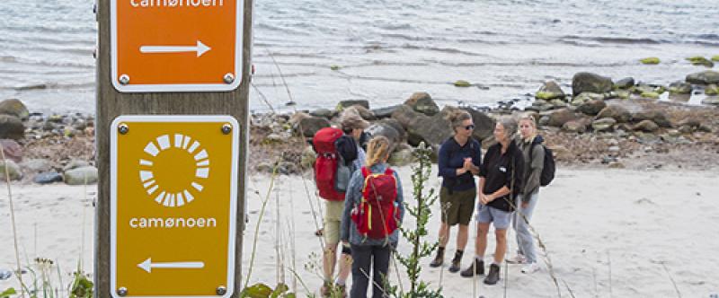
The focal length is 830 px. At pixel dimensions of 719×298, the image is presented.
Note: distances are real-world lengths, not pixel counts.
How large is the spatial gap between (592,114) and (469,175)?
13558 mm

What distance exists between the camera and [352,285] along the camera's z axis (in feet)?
19.8

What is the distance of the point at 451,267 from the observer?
7.72 meters

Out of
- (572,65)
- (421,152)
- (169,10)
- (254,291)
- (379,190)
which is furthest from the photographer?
(572,65)

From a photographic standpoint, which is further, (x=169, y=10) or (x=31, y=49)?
(x=31, y=49)

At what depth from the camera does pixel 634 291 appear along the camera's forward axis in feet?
24.6

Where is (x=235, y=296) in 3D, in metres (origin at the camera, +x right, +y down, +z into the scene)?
(-0.27, 0.32, 1.79)

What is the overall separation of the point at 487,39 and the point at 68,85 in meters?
20.1

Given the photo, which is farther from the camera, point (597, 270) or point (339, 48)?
point (339, 48)

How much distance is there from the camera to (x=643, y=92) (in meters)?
24.1

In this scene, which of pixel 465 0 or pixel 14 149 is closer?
pixel 14 149

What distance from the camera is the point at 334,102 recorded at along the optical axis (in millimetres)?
20531

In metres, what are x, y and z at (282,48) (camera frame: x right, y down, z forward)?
(-2.76, -3.63, 29.64)

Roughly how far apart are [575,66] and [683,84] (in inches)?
225

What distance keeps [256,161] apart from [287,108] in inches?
241

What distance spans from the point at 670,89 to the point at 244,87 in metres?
25.0

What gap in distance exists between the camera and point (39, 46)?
89.4ft

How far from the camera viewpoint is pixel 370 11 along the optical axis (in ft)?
142

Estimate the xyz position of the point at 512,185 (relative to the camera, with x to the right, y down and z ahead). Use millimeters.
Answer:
(1182, 281, 6367)

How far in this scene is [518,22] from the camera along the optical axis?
4381cm

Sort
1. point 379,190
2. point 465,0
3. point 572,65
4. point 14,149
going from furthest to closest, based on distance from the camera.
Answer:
point 465,0, point 572,65, point 14,149, point 379,190

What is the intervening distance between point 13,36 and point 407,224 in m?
23.3

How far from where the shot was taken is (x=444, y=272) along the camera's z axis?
7.70m
